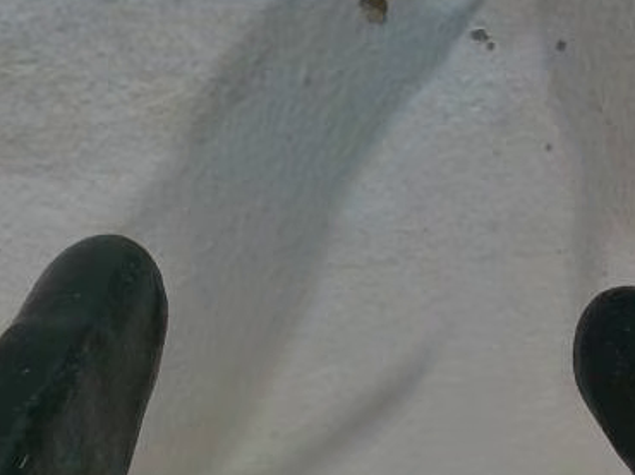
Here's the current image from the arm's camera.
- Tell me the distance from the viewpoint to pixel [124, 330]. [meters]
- around 0.083 m
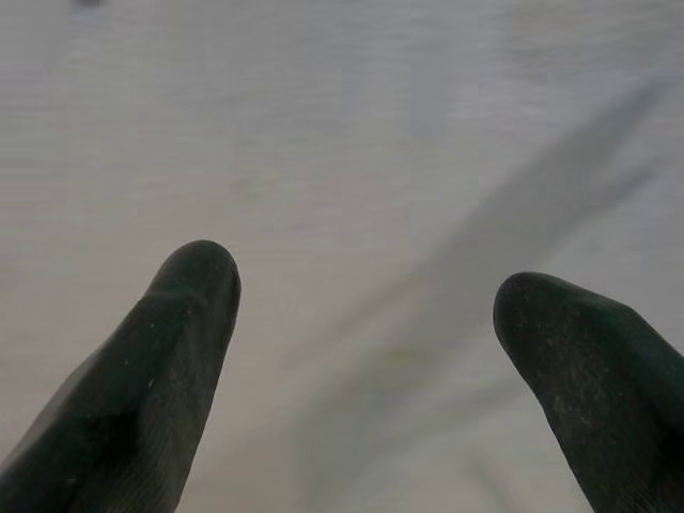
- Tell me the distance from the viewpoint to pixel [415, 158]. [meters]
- around 0.190 m
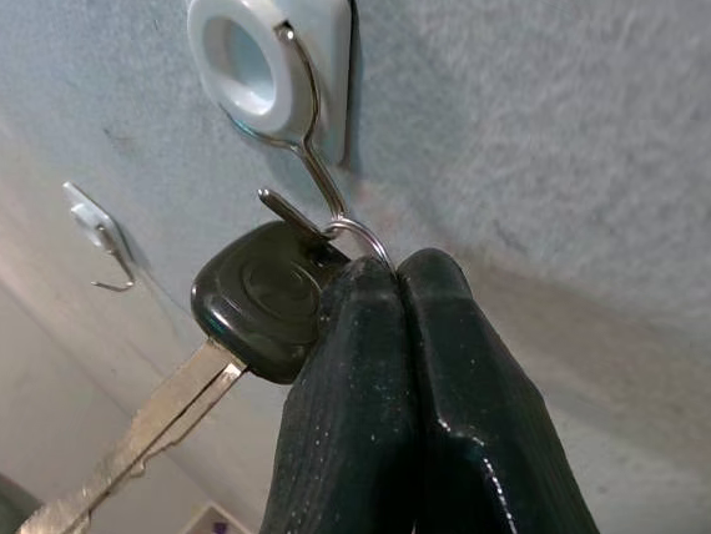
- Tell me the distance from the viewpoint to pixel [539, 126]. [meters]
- around 0.082 m
